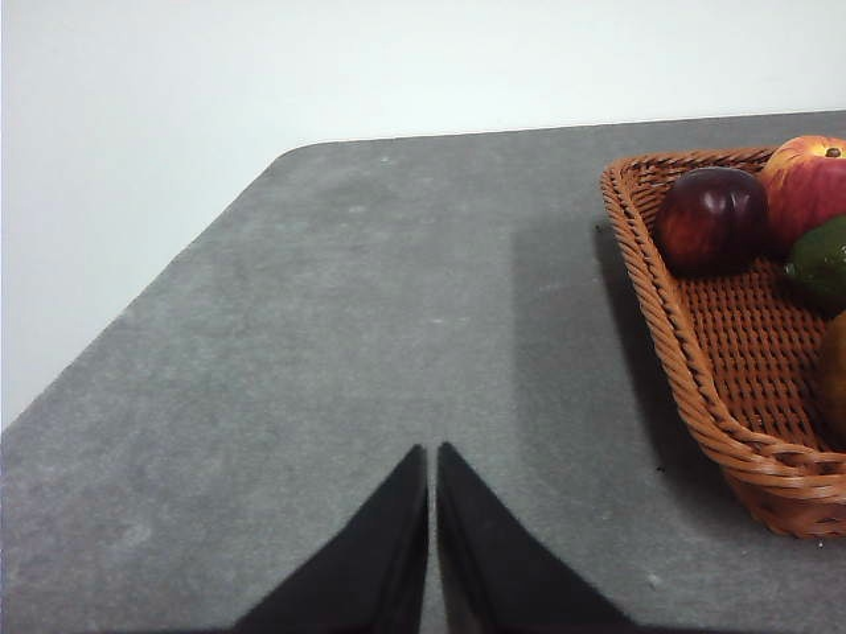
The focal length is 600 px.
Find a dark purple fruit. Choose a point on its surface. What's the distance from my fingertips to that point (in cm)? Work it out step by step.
Where the fingertips would meet: pixel (437, 461), depth ≈ 12.3 cm
Dark purple fruit: pixel (713, 219), depth ≈ 33.9 cm
Ahead = object depth - fingertip depth = 33.9 - 12.3 = 21.6 cm
Right of the fingertips ≈ 15.6 cm
Down from the fingertips ≈ -8.5 cm
Distance = √(ahead² + right² + down²) = √(21.6² + 15.6² + (-8.5)²) = 28.0 cm
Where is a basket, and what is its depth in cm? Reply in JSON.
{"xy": [721, 344], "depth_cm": 31.5}
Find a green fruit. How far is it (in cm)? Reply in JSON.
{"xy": [822, 259], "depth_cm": 30.6}
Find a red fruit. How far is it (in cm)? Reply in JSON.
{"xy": [807, 185], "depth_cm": 33.7}
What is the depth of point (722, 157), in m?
0.399
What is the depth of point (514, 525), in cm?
8.9
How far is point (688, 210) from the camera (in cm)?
34.6
